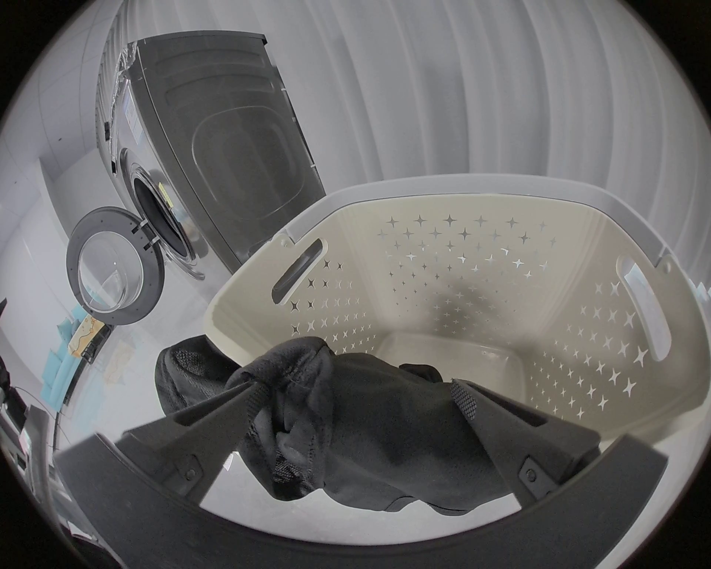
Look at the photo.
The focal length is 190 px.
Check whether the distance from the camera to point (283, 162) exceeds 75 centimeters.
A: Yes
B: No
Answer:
B
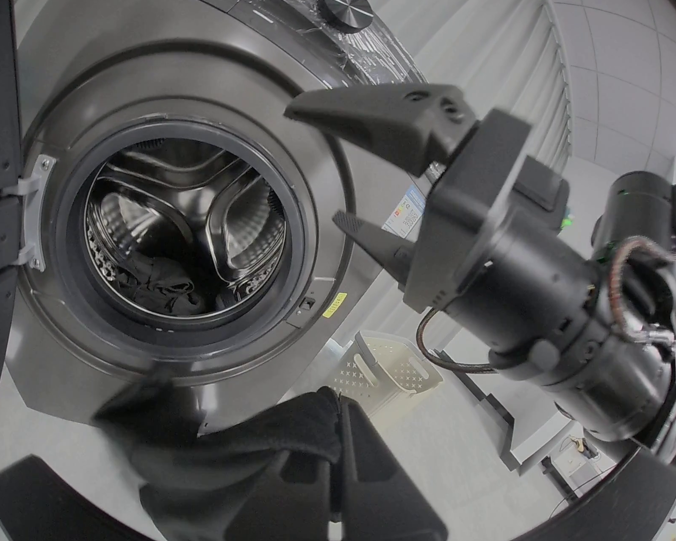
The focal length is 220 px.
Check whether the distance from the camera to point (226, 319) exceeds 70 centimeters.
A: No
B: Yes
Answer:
A
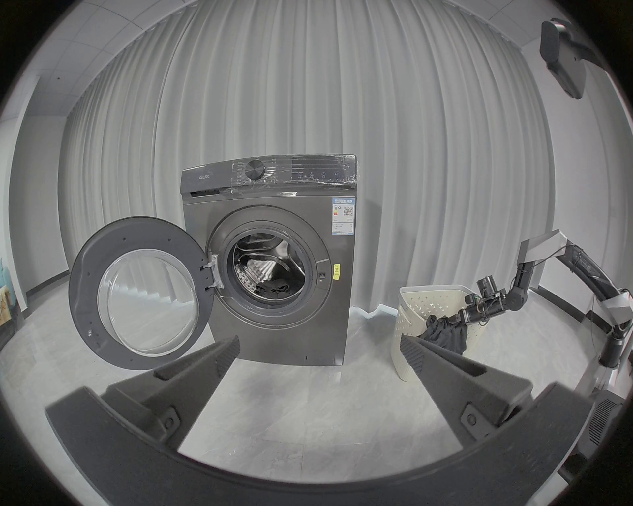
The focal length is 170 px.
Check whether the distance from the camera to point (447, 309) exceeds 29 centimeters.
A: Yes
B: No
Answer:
A
